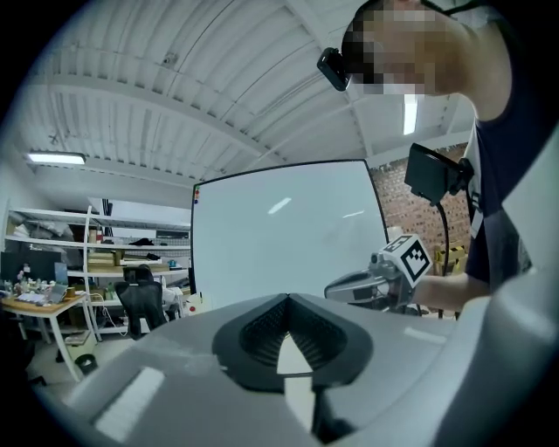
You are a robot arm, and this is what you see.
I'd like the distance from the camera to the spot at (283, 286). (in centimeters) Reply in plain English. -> The camera sees the spot at (283, 286) at a depth of 66.2 centimeters.
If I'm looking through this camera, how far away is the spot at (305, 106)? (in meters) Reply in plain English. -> The estimated depth of the spot at (305, 106) from the camera is 1.293 meters.
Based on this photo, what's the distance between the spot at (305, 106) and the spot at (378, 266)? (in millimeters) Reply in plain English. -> The straight-line distance between the spot at (305, 106) and the spot at (378, 266) is 1918 millimeters.
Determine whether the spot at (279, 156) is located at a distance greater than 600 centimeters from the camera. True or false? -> False
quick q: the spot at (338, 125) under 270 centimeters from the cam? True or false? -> True
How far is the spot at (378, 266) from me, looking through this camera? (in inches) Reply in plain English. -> The spot at (378, 266) sits 8.1 inches from the camera.
